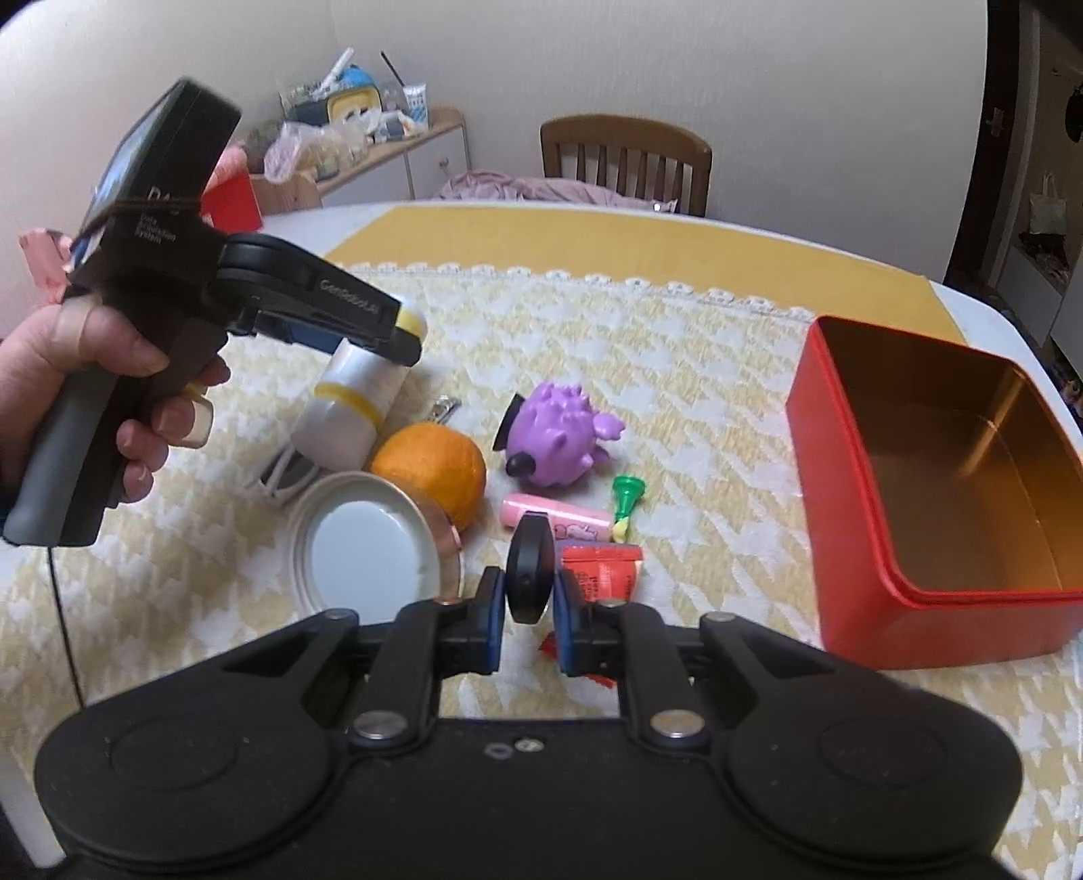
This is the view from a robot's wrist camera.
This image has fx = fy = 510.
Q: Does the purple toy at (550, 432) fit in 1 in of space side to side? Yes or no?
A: no
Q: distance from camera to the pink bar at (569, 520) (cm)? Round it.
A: 23
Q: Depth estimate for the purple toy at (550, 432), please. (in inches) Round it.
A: 9
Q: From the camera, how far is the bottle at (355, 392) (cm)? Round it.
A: 25
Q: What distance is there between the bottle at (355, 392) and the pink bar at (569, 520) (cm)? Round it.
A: 13
